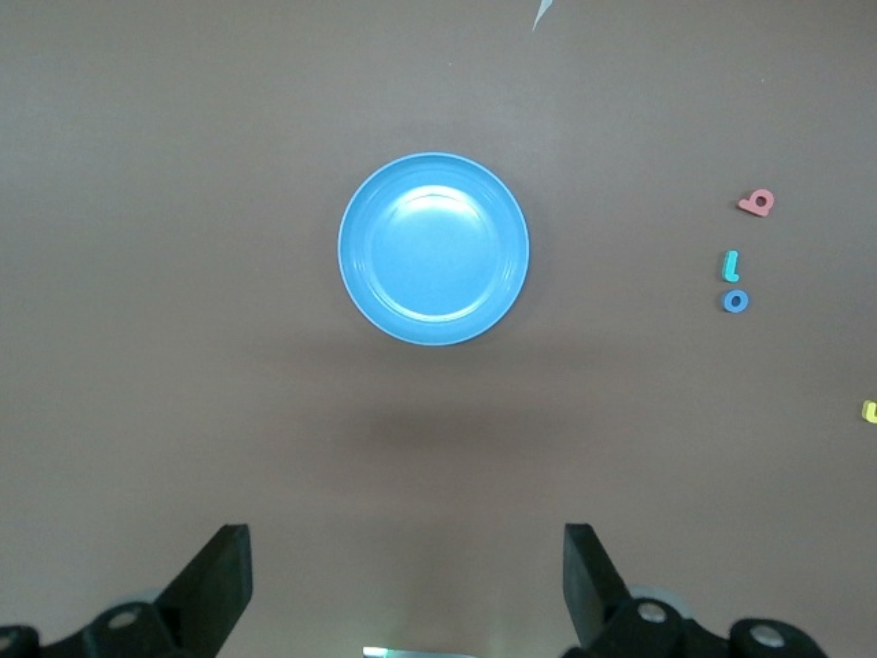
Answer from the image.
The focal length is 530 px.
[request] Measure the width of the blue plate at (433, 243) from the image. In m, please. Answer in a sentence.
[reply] From the image, the width of the blue plate at (433, 243) is estimated at 0.196 metres.
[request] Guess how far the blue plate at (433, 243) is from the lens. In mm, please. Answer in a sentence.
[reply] From where the picture was taken, the blue plate at (433, 243) is about 563 millimetres away.
